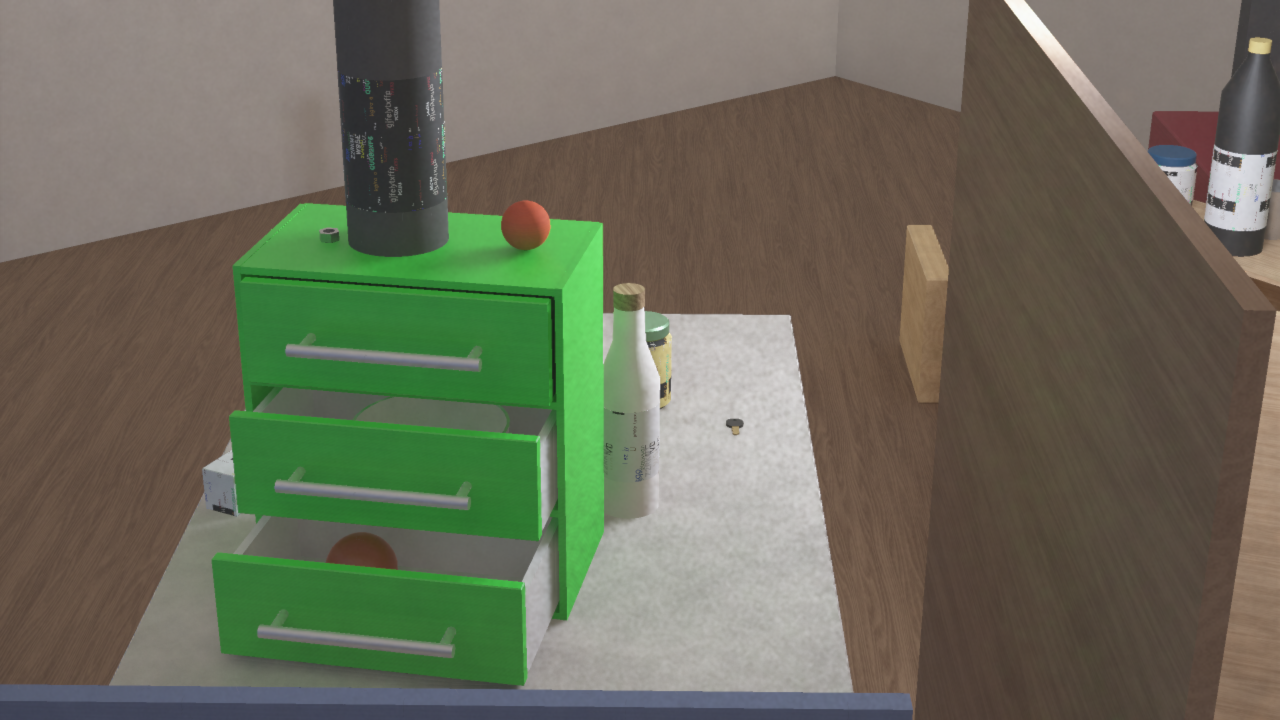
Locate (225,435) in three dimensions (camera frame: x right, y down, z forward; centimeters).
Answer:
(-85.2, 15.5, 376.6)

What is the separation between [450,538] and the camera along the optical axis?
167.6 centimetres

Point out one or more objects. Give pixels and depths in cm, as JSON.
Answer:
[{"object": "bottle", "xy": [630, 411], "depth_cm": 175.7}]

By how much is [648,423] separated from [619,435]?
0.099 ft

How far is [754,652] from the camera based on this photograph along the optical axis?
1584 millimetres

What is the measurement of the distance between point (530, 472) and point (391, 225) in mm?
246

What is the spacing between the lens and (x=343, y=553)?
1.605 meters

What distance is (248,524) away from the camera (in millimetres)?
1790

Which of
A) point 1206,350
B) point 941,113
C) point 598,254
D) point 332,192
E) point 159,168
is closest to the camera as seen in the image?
point 1206,350

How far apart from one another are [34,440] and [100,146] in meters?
1.255

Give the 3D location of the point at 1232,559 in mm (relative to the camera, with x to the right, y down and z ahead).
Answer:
(388, 131, 1199)

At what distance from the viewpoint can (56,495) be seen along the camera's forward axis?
3.523 m

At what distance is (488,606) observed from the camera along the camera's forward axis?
4.907 ft

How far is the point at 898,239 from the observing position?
4868mm

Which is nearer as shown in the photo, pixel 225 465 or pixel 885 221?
pixel 225 465

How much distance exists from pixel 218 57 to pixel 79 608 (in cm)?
214.4

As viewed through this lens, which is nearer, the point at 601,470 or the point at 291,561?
the point at 291,561

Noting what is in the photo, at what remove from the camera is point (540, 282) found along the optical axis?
1.518 metres
